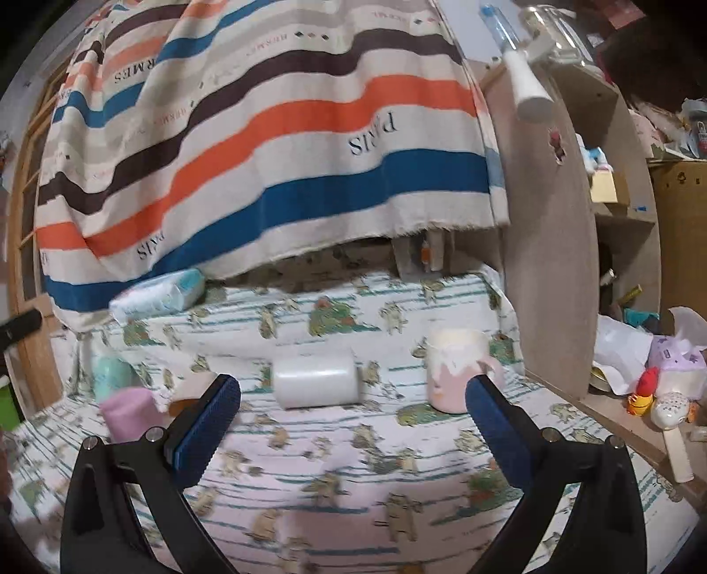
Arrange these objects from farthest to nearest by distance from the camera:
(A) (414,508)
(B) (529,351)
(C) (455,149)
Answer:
(B) (529,351), (C) (455,149), (A) (414,508)

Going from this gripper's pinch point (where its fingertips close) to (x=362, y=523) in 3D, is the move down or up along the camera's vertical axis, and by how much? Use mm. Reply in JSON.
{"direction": "down", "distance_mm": 141}

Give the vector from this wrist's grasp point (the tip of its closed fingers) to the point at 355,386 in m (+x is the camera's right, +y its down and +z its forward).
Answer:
(0.001, 0.079, 0.214)

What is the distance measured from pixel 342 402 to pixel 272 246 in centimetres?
24.4

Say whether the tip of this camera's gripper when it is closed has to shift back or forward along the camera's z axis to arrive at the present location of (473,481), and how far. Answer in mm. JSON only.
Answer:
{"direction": "forward", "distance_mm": 58}

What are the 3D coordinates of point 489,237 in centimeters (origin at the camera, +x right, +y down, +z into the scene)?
(24.8, -11.1, 44.3)

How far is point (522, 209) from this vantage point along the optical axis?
13.34 inches

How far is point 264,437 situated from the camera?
0.967ft

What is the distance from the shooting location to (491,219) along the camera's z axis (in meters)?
0.37

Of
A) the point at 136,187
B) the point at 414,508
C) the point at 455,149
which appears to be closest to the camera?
the point at 414,508

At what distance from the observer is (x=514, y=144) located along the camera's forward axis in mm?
310

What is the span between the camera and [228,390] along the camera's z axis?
10.0cm

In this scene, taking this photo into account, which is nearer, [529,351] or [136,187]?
[529,351]

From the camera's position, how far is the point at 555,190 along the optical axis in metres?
0.26

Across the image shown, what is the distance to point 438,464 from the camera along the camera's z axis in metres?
0.22

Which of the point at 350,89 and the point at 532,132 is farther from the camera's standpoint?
the point at 350,89

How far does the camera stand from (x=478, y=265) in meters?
0.45

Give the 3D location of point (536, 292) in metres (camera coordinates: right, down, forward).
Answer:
(0.273, -0.008, 0.341)

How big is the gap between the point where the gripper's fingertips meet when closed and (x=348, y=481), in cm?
15.5

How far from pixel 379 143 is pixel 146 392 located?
0.44 metres

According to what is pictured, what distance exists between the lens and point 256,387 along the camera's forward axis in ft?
1.42

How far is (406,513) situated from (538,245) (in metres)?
0.37

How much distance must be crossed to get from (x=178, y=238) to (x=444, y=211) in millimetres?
493

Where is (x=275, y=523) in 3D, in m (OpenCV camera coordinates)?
(-0.064, 0.185, 0.159)

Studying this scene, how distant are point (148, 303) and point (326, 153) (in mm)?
412

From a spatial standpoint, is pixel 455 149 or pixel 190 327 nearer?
pixel 455 149

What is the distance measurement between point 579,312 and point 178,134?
784 millimetres
